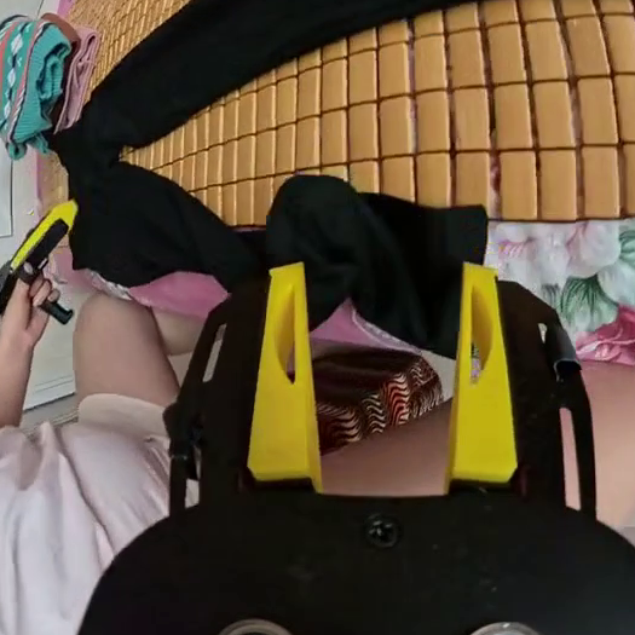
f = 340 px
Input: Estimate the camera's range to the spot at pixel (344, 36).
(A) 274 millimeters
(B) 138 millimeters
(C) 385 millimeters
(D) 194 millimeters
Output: D
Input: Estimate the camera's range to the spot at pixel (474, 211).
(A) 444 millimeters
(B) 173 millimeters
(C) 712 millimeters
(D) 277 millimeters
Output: B
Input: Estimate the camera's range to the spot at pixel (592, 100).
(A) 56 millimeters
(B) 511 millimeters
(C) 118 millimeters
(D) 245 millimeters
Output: C
